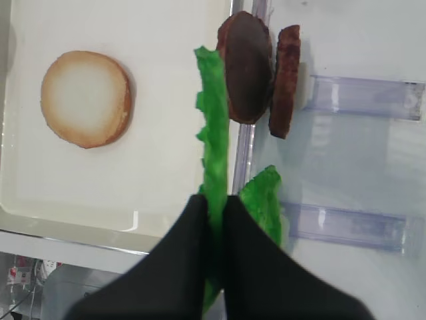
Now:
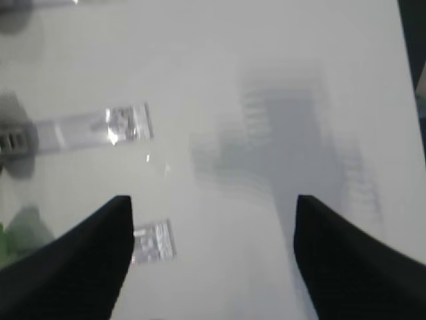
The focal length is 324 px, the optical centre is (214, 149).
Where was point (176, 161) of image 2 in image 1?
out of view
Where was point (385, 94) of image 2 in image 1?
out of view
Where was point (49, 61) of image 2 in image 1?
[356, 14]
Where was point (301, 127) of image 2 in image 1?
out of view
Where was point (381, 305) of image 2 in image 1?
on the gripper
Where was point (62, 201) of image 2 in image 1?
[322, 159]
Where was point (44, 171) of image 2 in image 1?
[314, 125]
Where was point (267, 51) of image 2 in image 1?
out of view
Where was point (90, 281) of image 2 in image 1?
on the gripper
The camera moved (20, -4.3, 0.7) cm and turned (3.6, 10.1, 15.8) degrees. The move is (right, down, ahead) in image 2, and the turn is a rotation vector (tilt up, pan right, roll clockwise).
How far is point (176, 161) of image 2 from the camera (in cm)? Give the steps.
In image 1: out of view, so can't triangulate
Depth by eye ≈ 32.6 cm
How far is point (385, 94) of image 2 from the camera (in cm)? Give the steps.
In image 1: out of view, so can't triangulate
Depth by eye ≈ 33.1 cm
